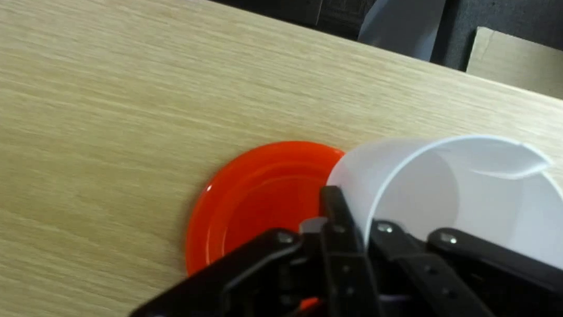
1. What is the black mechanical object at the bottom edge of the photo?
A robotic gripper.
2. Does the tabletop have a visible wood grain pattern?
Yes, it does.
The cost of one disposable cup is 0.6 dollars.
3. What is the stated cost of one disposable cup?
0.6 dollars.
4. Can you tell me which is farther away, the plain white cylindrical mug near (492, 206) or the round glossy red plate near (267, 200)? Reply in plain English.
The round glossy red plate is further away.
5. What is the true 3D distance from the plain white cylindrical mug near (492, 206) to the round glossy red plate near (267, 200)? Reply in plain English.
approx 121 millimetres
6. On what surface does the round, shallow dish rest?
The round, shallow dish rests on the light wooden tabletop.
